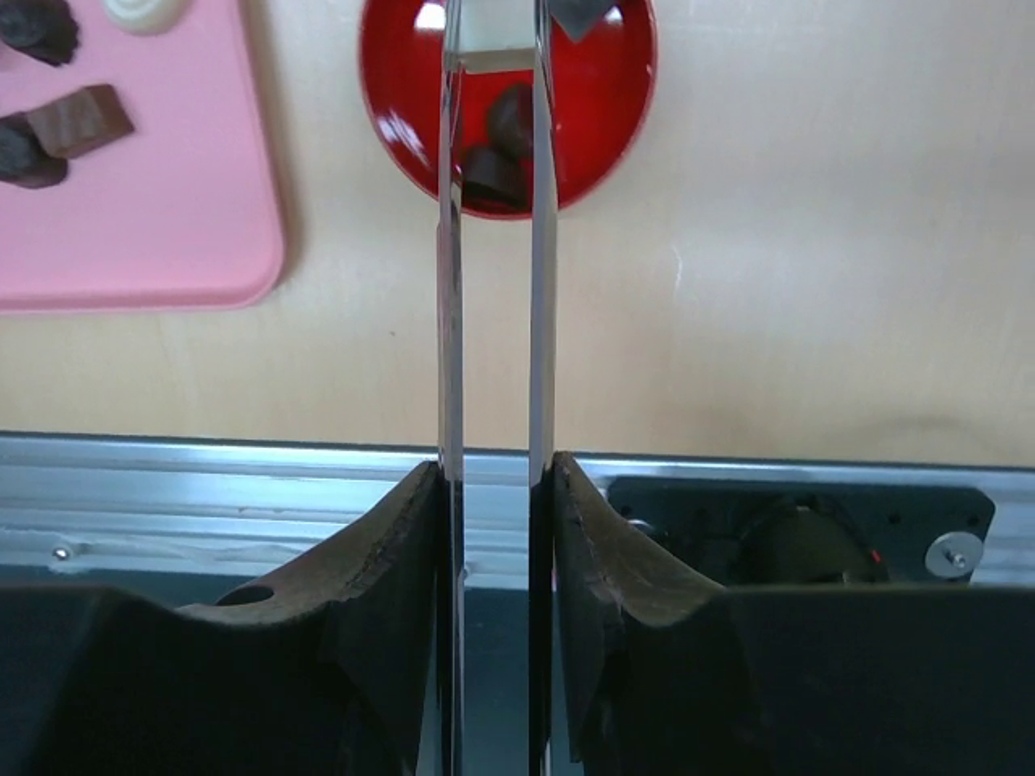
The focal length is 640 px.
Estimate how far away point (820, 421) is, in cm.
32.0
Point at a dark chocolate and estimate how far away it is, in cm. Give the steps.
Position in the image: (508, 120)
Endpoints: (509, 88), (509, 154)
Span in pixels = 154 − 88 = 66 px
Real span ≈ 2.5 cm
Depth = focal length × real span ÷ span in pixels = 640 × 2.5 ÷ 66 = 24.2 cm
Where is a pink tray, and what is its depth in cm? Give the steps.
Position in the image: (164, 219)
Endpoints: (136, 38), (142, 308)
Span in pixels = √((142 − 136)² + (308 − 38)²) = 270 px
Real span ≈ 11.8 cm
Depth = focal length × real span ÷ span in pixels = 640 × 11.8 ÷ 270 = 28.0 cm
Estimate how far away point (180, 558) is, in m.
0.379
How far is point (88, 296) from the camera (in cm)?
31.0
